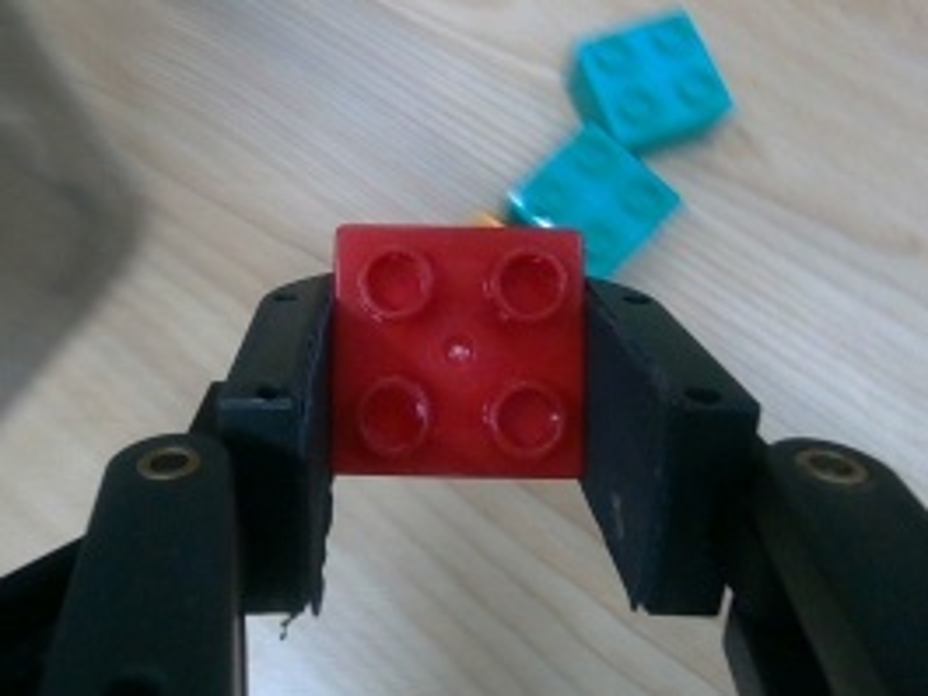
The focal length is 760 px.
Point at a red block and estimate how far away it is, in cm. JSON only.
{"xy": [456, 323], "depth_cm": 10.2}
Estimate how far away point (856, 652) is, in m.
0.052
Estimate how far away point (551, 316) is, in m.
0.101
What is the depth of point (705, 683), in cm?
17.6
